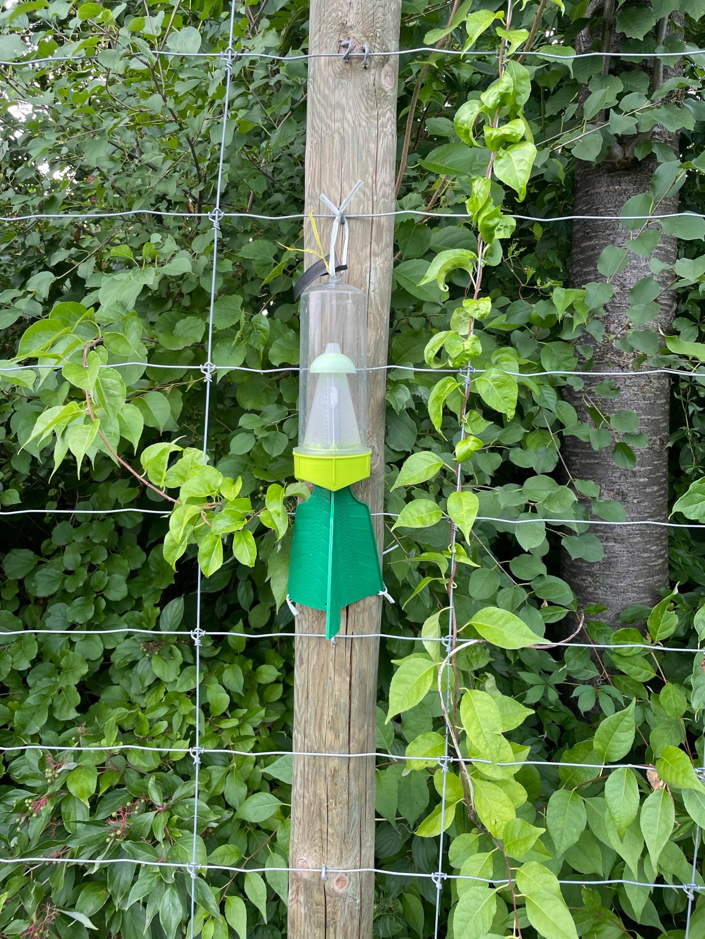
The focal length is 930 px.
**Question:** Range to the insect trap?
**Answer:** About 91 cm from the camera.

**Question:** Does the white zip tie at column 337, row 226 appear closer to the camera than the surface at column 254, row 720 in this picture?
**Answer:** yes

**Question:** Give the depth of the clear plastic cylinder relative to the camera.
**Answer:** Approximately 90 cm.

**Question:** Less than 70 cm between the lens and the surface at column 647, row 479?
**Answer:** no

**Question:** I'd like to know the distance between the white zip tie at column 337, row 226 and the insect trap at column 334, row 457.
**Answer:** Looks like 24 cm.

